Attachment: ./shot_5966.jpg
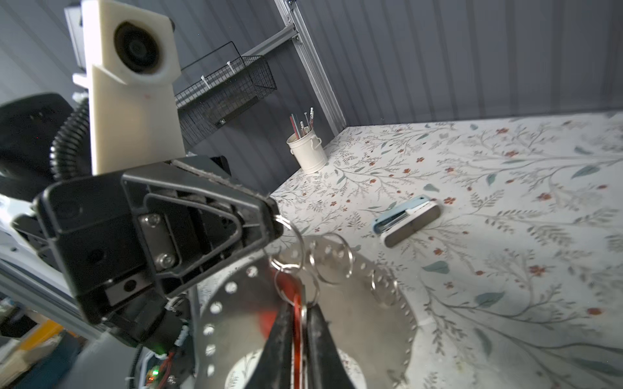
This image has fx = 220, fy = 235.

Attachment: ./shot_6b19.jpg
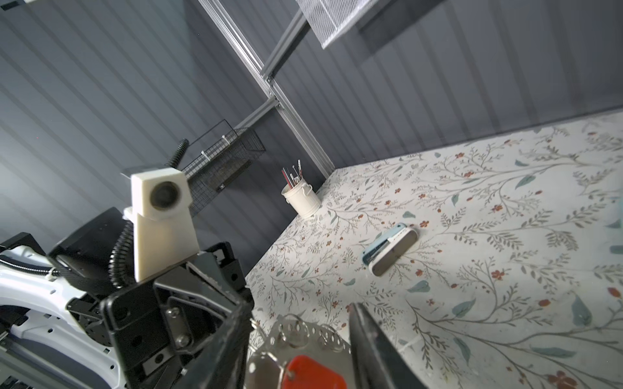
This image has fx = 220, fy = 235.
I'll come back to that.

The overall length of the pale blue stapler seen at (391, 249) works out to 10.1 cm.
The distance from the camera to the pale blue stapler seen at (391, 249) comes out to 38.5 cm.
